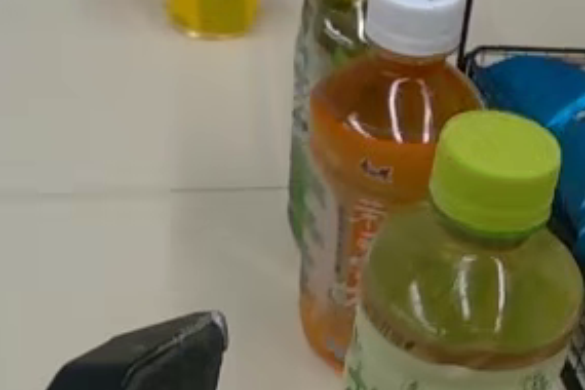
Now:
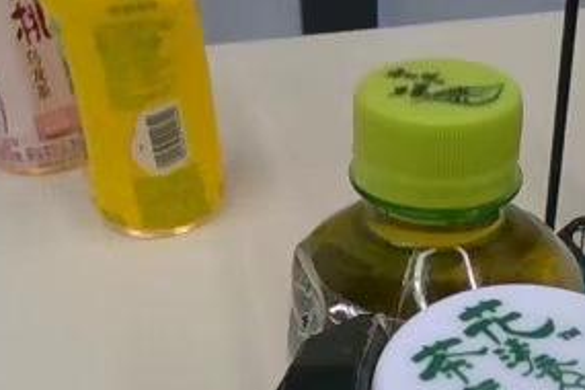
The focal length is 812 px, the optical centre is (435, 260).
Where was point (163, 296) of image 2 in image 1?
[209, 72]
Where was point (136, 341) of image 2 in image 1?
[190, 93]
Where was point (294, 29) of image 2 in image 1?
out of view
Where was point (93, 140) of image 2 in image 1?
out of view
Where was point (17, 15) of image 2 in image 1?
out of view
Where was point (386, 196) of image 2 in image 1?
out of view
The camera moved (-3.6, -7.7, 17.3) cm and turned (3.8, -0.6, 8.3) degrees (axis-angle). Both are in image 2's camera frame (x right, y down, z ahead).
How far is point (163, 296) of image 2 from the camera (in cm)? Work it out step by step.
Same point in image 1: (209, 72)
Lens distortion: small
With the camera's turn undone = (209, 72) rotated by (-3.8, 0.6, -8.3) degrees = (200, 162)
Shift in y = 162 - 296 = -134 px
Pixels from centre = 162 - 260 = -98 px
Depth = (focal length * move down - pixels from centre * move ahead) / shift = (812 * (-7.7) - (-98) * 17.3) / (-134) = (-6252.4 - (-1695.4)) / (-134) = -4557 / (-134) = 34.0 cm
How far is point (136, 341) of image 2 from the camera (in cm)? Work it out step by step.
Same point in image 1: (190, 93)
Lens distortion: small
With the camera's turn undone = (190, 93) rotated by (-3.8, 0.6, -8.3) degrees = (184, 185)
Shift in y = 185 - 341 = -156 px
Pixels from centre = 185 - 260 = -75 px
Depth = (focal length * move down - pixels from centre * move ahead) / shift = (812 * (-7.7) - (-75) * 17.3) / (-156) = (-6252.4 - (-1297.5)) / (-156) = -4954.9 / (-156) = 31.8 cm
